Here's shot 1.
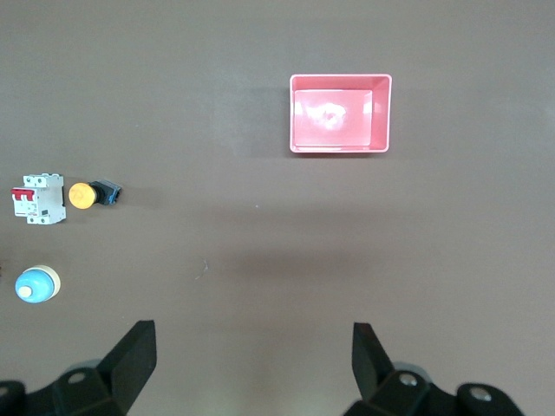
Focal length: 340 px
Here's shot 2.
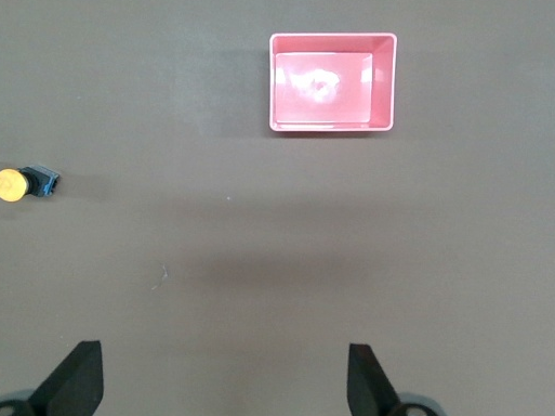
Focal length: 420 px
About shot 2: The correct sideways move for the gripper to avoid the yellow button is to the right.
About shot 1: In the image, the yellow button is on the left.
